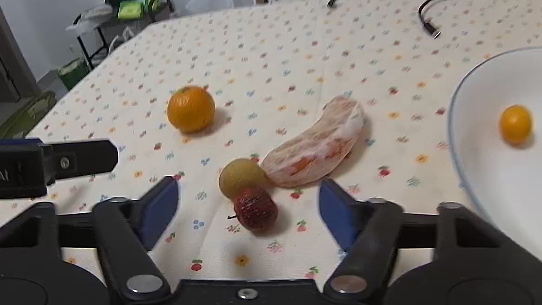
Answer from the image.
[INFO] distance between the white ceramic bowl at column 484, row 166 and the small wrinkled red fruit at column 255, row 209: 5.3 inches
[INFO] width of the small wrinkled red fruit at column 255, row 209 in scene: 0.9 inches
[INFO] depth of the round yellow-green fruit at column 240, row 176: 8.0 inches
